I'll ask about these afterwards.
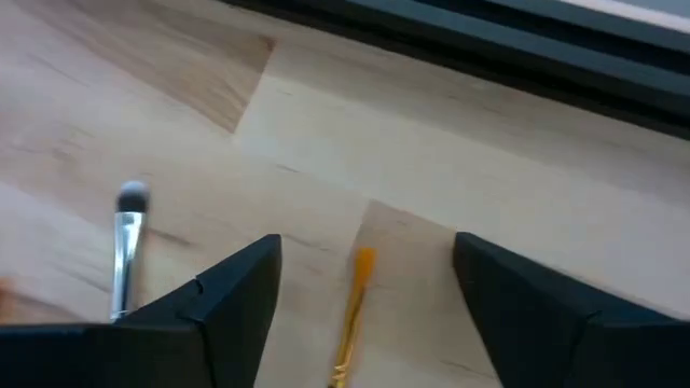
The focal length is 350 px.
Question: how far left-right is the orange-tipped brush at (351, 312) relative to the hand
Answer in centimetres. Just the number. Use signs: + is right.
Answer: -0.8

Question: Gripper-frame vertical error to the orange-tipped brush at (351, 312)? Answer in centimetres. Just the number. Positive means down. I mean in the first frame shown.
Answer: 1.9

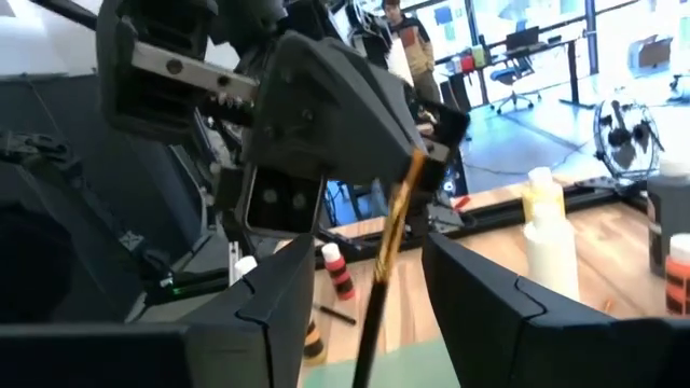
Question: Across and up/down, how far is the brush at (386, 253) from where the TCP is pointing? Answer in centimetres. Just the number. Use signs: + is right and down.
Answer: 0.4, 0.7

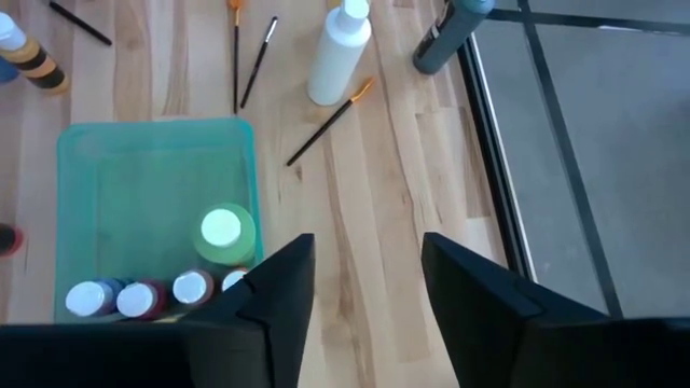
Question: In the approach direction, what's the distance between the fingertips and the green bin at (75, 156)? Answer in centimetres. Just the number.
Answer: 26.0

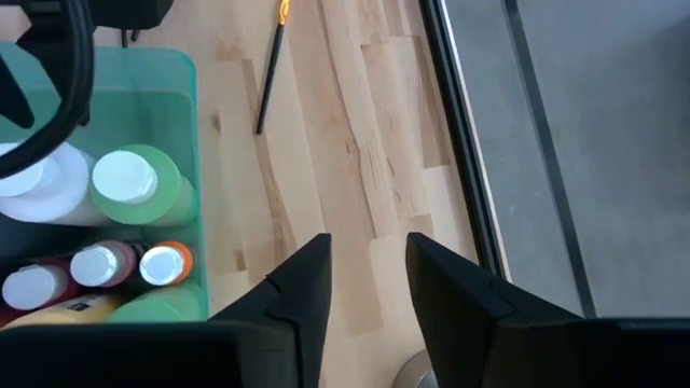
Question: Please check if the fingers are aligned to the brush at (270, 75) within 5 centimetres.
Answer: No.

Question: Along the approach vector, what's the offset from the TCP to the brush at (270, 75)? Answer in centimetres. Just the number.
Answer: 30.9

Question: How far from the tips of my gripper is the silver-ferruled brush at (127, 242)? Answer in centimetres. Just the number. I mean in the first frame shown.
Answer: 8.6

